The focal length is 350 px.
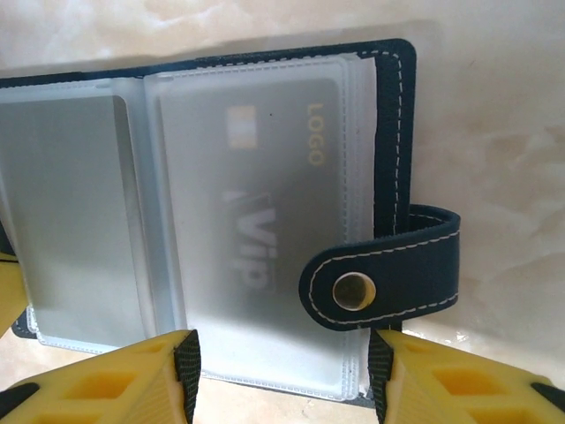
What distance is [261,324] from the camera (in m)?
0.107

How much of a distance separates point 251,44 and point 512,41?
6.7 cm

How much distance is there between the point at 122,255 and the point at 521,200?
11.9cm

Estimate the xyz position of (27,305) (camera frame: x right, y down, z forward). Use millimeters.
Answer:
(-100, 35, 135)

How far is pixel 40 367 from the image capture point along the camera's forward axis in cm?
15.9

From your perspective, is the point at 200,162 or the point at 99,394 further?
the point at 200,162

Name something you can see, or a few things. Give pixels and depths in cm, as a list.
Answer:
- sleeved grey credit card [264, 202]: 9.7 cm

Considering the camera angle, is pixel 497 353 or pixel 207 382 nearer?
pixel 497 353

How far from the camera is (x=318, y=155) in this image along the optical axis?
9.0 centimetres

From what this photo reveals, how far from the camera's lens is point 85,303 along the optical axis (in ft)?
0.401

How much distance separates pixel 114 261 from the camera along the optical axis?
0.376 ft

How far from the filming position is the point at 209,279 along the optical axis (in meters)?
0.108

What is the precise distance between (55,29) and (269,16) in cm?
7.5

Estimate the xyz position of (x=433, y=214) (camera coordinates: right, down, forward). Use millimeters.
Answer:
(40, 0, 93)

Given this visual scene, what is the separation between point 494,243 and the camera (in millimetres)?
95

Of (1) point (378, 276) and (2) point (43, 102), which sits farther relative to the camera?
(2) point (43, 102)

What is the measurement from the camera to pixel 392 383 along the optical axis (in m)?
0.076

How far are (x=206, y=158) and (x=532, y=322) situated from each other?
104mm
